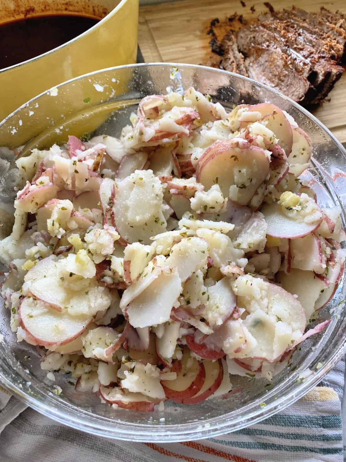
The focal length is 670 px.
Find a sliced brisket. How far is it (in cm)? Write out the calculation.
Pixel: (276, 72)
Opposite edges: (250, 53), (306, 94)
Size in pixels = √((306 − 250)² + (94 − 53)²) = 69 px
Physical size ≈ 7.4 cm
Distance from the camera = focal length × physical size ÷ size in pixels = 670 × 7.4 ÷ 69 = 71.9 cm
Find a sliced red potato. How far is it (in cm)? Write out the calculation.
Pixel: (269, 317)
Opposite edges: (248, 274), (282, 353)
Size in pixels = √((282 − 248)² + (353 − 274)²) = 86 px
Physical size ≈ 6.1 cm
Distance from the camera = focal length × physical size ÷ size in pixels = 670 × 6.1 ÷ 86 = 47.5 cm
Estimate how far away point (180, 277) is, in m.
0.46
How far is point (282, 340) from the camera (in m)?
0.47
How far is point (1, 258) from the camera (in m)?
0.51
